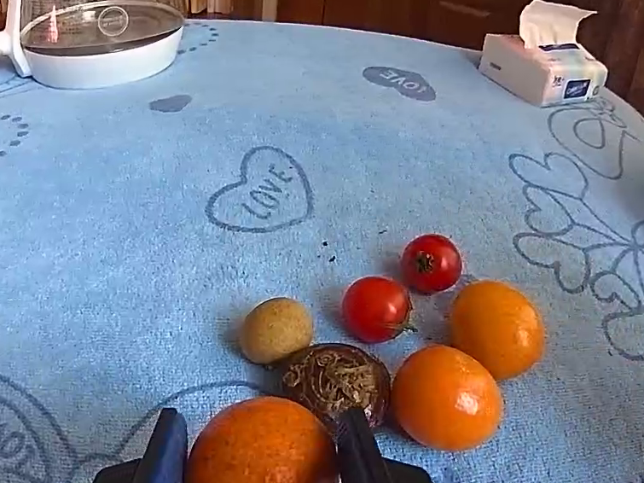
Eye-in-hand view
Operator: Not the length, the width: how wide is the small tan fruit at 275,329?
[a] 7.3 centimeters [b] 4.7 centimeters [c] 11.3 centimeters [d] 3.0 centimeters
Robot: [d]
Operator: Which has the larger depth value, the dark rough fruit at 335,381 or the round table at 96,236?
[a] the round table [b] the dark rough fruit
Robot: [a]
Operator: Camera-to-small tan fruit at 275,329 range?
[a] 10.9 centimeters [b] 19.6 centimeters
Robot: [b]
